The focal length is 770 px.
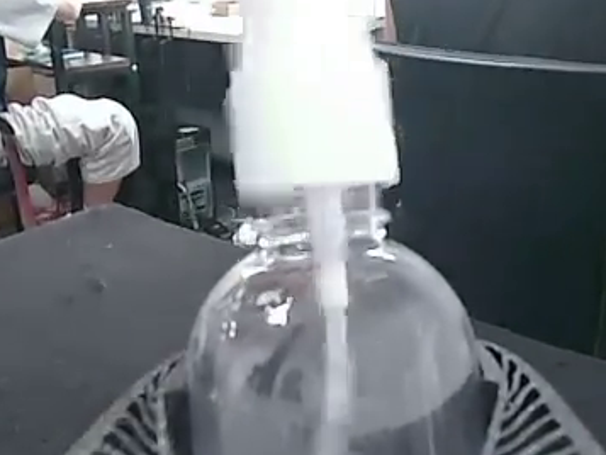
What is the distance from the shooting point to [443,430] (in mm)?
107

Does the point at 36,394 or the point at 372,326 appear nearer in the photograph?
the point at 372,326

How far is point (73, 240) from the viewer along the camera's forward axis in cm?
78.2

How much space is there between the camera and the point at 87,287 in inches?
26.99

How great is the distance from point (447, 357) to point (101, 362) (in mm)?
501

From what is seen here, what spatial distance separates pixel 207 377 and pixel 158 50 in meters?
2.190

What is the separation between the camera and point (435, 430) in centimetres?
10.6

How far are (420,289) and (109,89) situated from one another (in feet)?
7.016

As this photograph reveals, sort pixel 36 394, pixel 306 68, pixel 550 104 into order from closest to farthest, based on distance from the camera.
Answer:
pixel 306 68 → pixel 36 394 → pixel 550 104

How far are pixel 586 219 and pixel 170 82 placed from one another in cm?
161.8

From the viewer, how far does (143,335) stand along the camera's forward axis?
1.972 feet

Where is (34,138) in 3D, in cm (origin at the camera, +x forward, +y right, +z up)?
(183.4, -61.4, 20.5)

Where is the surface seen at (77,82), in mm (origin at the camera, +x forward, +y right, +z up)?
(2077, -588, 380)

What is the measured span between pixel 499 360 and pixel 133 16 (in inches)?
88.14

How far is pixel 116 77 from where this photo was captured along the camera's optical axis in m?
2.145

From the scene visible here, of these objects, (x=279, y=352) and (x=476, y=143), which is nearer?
(x=279, y=352)

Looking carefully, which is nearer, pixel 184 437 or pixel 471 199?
pixel 184 437

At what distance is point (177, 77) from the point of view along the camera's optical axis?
2225 mm

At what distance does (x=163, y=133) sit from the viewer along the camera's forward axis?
220.8cm

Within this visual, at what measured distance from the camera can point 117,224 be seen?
2.648 feet

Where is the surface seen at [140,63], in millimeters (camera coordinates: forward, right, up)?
(2230, -459, 464)

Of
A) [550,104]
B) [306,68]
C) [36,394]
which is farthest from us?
[550,104]

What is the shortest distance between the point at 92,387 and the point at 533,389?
0.481 metres
